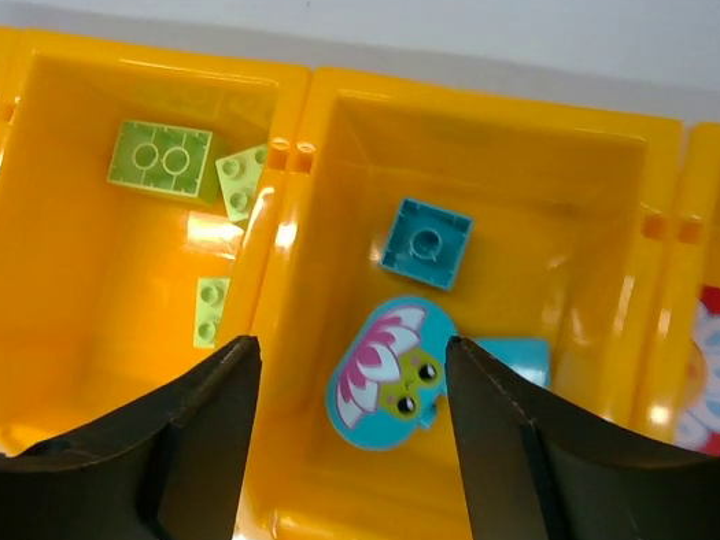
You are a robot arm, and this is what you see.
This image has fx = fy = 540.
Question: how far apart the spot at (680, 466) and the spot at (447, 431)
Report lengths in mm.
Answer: About 199mm, straight-line.

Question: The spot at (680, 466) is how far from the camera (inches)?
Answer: Estimated at 1.7in.

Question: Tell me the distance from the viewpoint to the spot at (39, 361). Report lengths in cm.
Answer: Its depth is about 23.4cm.

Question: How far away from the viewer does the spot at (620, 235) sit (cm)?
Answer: It's about 17.3cm away.

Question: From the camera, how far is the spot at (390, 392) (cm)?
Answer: Its depth is about 20.8cm.

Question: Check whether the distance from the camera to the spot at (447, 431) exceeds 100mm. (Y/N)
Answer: Y

